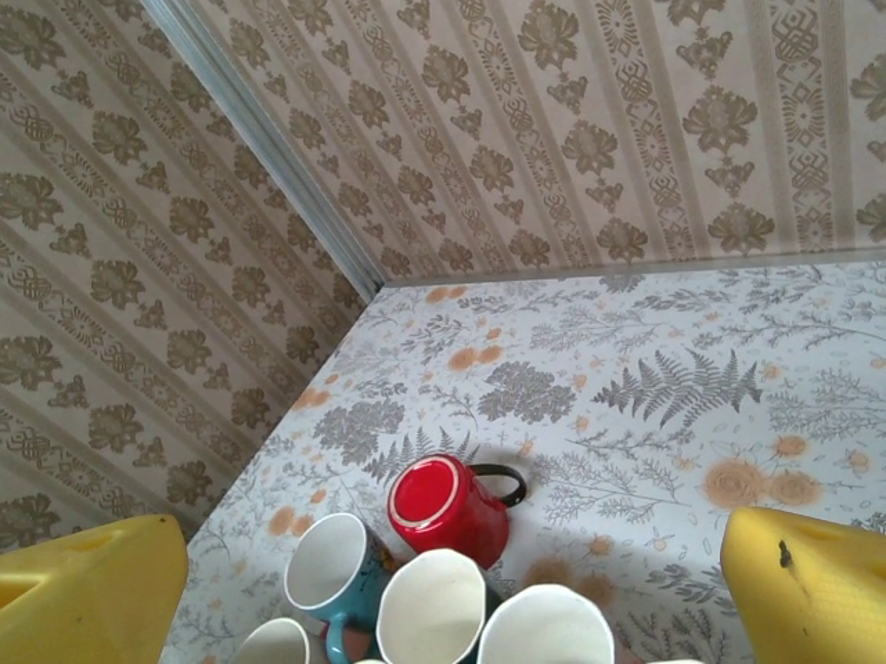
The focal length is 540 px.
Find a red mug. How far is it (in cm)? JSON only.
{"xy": [440, 508], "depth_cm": 45.2}
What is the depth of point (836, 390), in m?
0.451
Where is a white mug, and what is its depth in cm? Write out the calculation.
Pixel: (546, 623)
Endpoints: (487, 624), (607, 624)
Apparent size = 607 − 487 = 120 px
Physical size ≈ 7.2 cm
Distance from the camera = focal length × physical size ÷ apparent size = 540 × 7.2 ÷ 120 = 32.4 cm
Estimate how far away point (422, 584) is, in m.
0.389
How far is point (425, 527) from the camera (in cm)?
44.8
